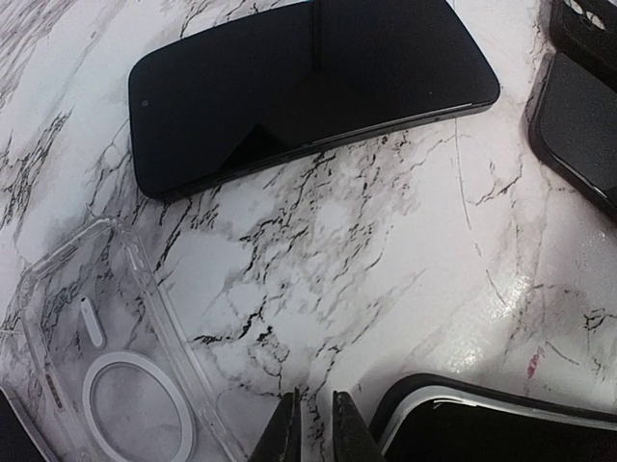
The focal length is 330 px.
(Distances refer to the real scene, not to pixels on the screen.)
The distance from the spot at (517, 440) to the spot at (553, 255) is sixty-seven millimetres.
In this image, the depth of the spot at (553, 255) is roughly ninety-nine millimetres.
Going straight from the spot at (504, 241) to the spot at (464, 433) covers sixty-six millimetres.
